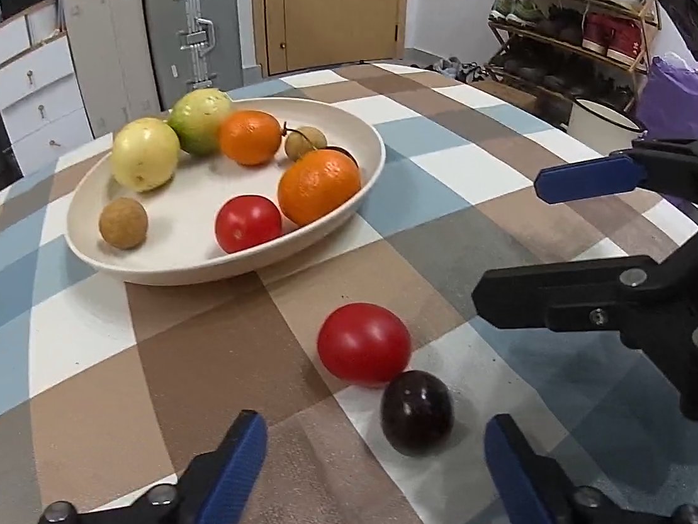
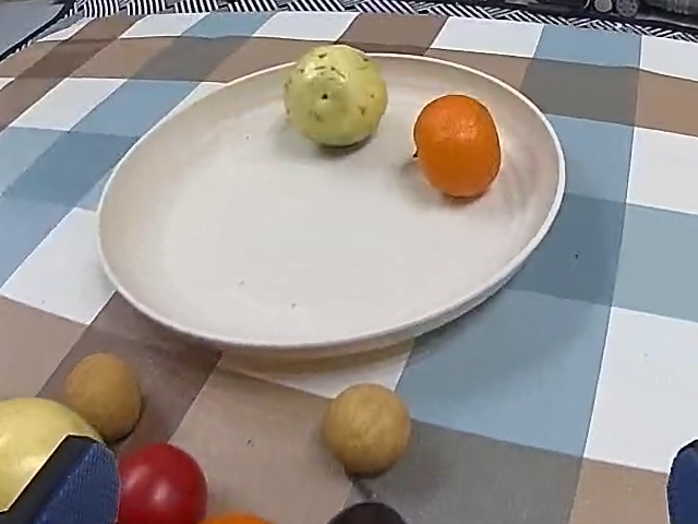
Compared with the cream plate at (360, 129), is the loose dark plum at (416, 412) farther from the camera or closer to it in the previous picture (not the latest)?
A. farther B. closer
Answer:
B
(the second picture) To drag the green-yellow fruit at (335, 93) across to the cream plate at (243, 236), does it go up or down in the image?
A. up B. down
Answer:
B
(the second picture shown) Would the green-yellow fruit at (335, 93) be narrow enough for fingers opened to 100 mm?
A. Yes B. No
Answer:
A
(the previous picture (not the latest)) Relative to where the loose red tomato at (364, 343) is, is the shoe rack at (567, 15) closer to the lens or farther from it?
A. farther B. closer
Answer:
A
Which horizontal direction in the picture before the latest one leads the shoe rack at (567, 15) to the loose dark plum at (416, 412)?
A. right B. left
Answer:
B
